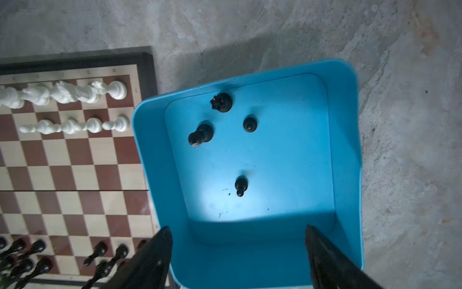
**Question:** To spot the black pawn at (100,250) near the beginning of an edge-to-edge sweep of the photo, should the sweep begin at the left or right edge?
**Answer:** left

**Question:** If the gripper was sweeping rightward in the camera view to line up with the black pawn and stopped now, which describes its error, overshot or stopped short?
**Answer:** overshot

